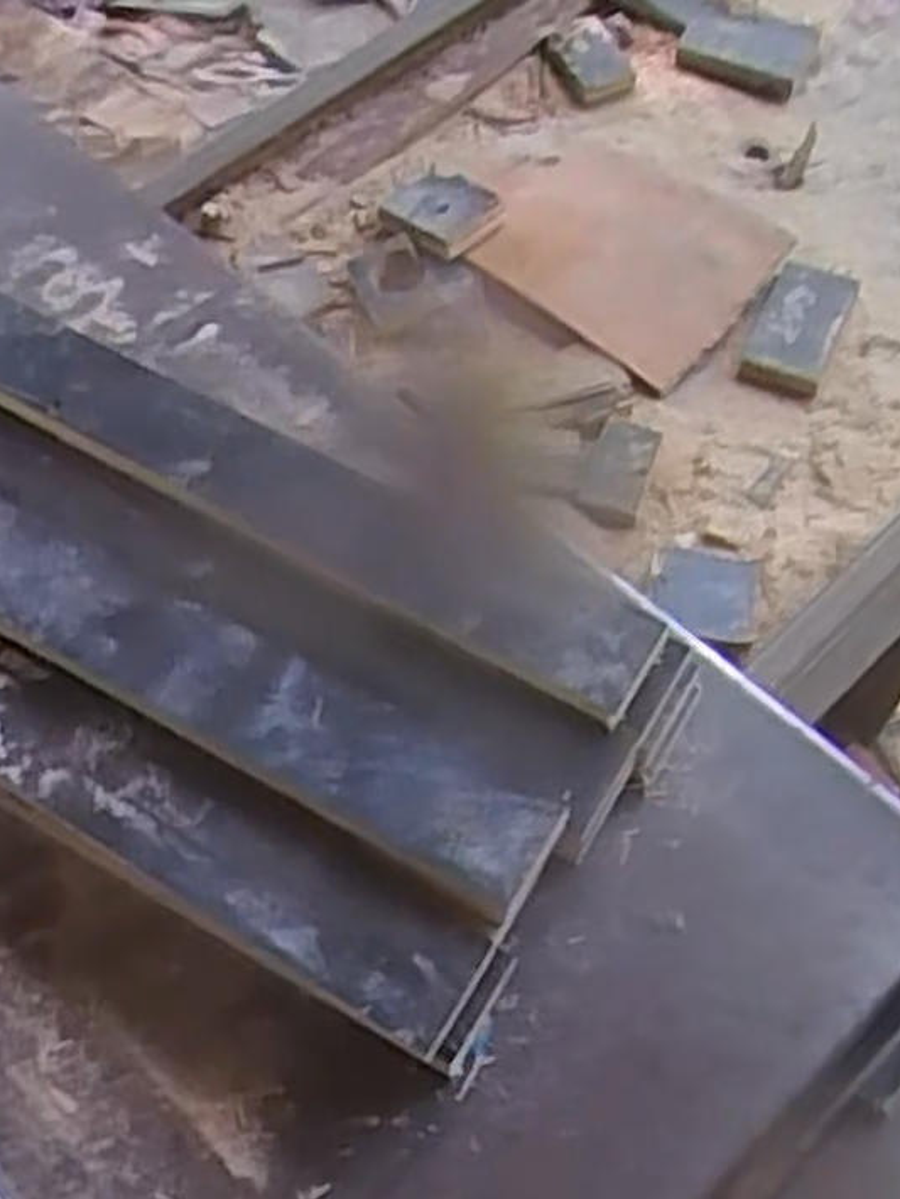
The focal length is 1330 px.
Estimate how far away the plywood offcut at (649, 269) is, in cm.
80.6
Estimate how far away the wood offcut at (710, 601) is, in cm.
67.9
